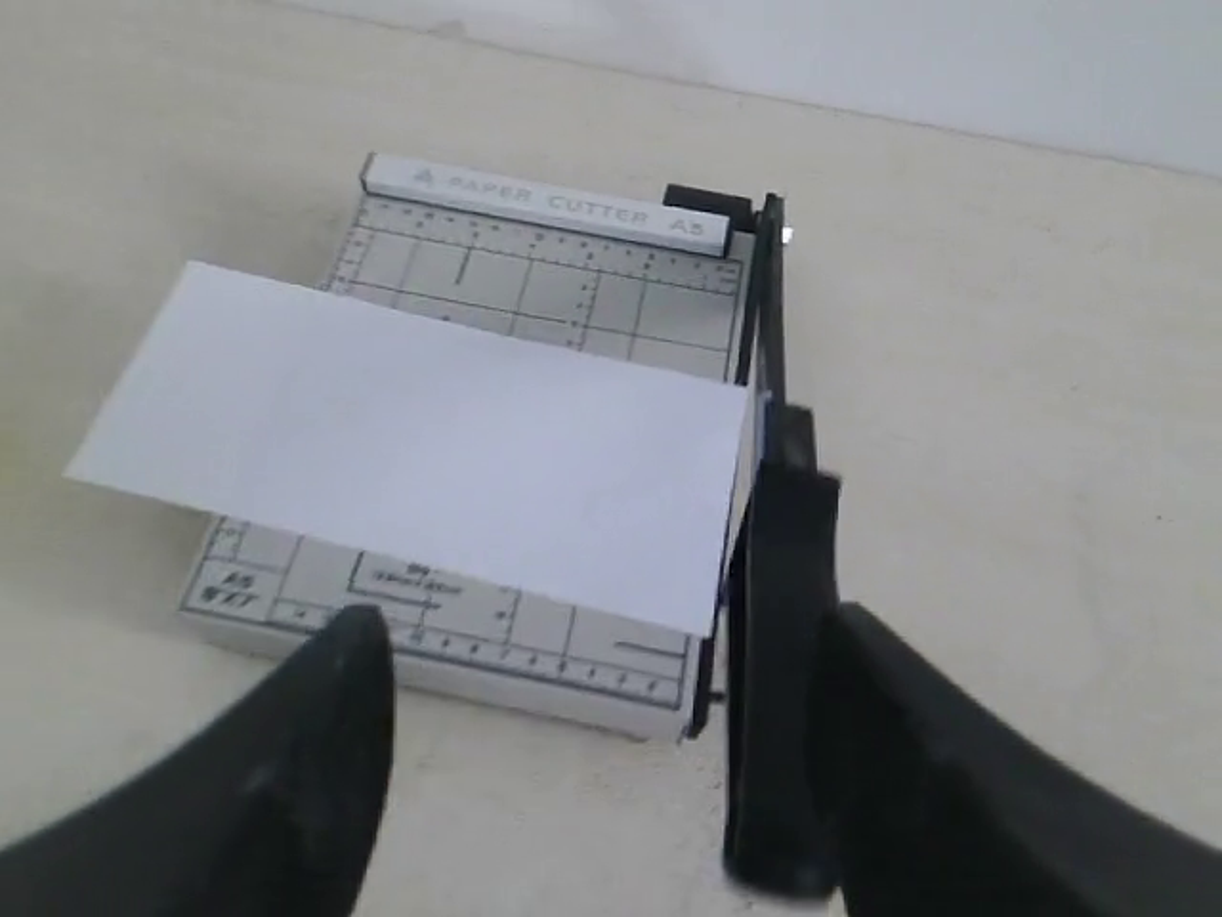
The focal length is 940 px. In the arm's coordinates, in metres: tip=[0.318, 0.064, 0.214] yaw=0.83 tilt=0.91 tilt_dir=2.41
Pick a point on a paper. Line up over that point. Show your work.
Paper: pixel (421, 440)
Where the gripper would land: (592, 877)
Error right in the image ~ -0.069 m
Error up in the image ~ 0.146 m
Image right, in the arm's axes = (cos(yaw), sin(yaw)) = (cos(0.83), sin(0.83)) = (0.675, 0.738)
Image up, in the arm's axes = (-sin(yaw), cos(yaw)) = (-0.738, 0.675)
Move = error right * image right + error up * image up = -0.069 * (0.675, 0.738) + 0.146 * (-0.738, 0.675) = (-0.154, 0.048) m
New position = tip + move = (0.318, 0.064) + (-0.154, 0.048) = (0.164, 0.112) m
Length of the move = sqrt((-0.154)**2 + 0.048**2) = 0.161 m
Lined up already (within 0.02 m)? 0.161 >= 0.02, so no
